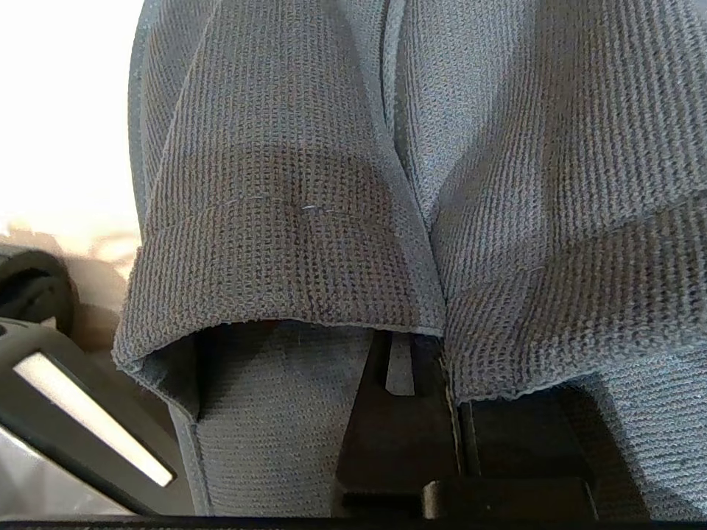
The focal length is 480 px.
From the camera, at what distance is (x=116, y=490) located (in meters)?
0.281

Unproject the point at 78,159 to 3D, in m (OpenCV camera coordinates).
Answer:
(-0.251, -0.097, 0.455)

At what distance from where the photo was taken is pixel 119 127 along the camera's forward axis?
443 mm

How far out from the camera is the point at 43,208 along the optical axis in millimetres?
471

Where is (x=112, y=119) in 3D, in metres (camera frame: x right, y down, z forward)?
(-0.215, -0.130, 0.442)

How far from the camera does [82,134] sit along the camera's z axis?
0.449 metres

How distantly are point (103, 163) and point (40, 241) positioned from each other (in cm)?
10.4

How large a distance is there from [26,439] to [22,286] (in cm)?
21.2

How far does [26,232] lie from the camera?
479 millimetres

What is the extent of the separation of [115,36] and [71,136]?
98 mm

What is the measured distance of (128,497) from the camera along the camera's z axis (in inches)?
11.20

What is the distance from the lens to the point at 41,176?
18.18 inches

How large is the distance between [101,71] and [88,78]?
15mm

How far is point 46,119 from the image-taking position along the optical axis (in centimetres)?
44.7

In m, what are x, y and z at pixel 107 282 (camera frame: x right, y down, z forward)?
(-0.243, 0.017, 0.490)

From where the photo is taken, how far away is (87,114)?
1.454 ft
